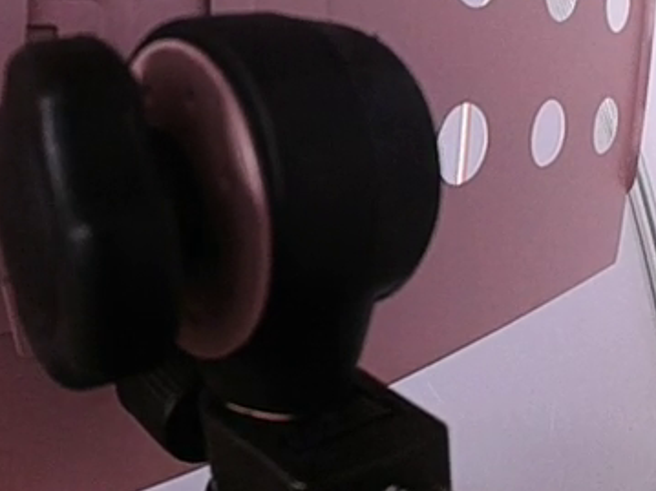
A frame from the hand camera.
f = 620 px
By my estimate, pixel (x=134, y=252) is 5 cm from the camera.
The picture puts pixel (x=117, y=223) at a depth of 5 cm.
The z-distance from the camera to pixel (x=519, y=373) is 78 cm.
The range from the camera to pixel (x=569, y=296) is 79 cm.
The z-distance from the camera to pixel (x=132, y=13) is 8 cm.
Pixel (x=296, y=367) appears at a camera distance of 7 cm.
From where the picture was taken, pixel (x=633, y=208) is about 79 cm away.
